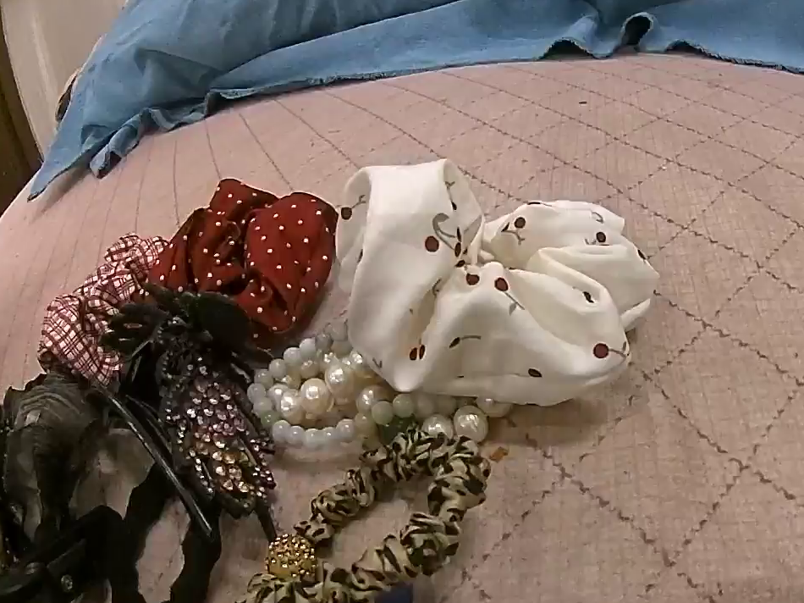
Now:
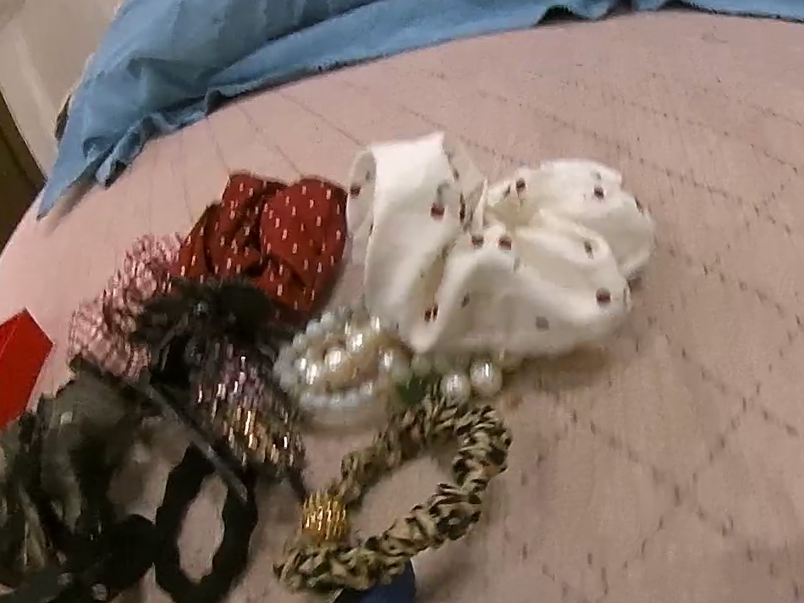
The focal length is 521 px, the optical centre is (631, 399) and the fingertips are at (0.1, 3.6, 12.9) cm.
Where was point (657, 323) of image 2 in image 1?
[652, 378]
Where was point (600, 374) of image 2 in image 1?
[591, 430]
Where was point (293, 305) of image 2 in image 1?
[272, 327]
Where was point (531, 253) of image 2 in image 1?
[527, 296]
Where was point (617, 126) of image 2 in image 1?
[619, 169]
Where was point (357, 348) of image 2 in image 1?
[336, 380]
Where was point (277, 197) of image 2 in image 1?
[265, 211]
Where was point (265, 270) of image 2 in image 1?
[246, 287]
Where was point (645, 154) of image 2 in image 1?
[646, 200]
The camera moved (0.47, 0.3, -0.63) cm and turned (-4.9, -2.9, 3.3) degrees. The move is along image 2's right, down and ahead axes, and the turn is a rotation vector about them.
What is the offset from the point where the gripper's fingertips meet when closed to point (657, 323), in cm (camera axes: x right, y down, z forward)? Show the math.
Match in image 1: (652, 378)
Lens distortion: small
Without the rotation = (652, 378) rotated by (4.9, 2.9, -3.3) degrees = (676, 331)
Shift in x = 676 - 657 = 19 px
Pixels from centre = 676 - 631 = 45 px
Depth = (focal length * move right - pixels from centre * move ahead) / shift = (521 * 0.47 - 45 * (-0.63)) / 19 = (244.87 - (-28.35)) / 19 = 273.22 / 19 = 14.4 cm
Right of the camera = (x - centre x) * depth / focal length = (657 - 631) * 14.4 / 521 = 0.7 cm
Down from the camera = (y - centre y) * depth / focal length = (323 - 399) * 14.4 / 521 = -2.1 cm
From the fingertips = (right, down, depth) - fingertips = (0.7, -2.1, 14.4) - (0.1, 3.6, 12.9) = (0.6, -5.7, 1.5) cm
Is that point where the fingertips would close? no
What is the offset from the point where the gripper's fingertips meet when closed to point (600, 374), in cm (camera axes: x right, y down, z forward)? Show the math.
Match in image 1: (591, 430)
Lens distortion: small
Without the rotation = (591, 430) rotated by (4.9, 2.9, -3.3) degrees = (618, 387)
Shift in x = 618 - 600 = 18 px
Pixels from centre = 618 - 631 = -13 px
Depth = (focal length * move right - pixels from centre * move ahead) / shift = (521 * 0.47 - (-13) * (-0.63)) / 18 = (244.87 - 8.19) / 18 = 236.68 / 18 = 13.1 cm
Right of the camera = (x - centre x) * depth / focal length = (600 - 631) * 13.1 / 521 = -0.8 cm
Down from the camera = (y - centre y) * depth / focal length = (374 - 399) * 13.1 / 521 = -0.6 cm
From the fingertips = (right, down, depth) - fingertips = (-0.8, -0.6, 13.1) - (0.1, 3.6, 12.9) = (-0.9, -4.2, 0.2) cm
Is that point where the fingertips would close? no
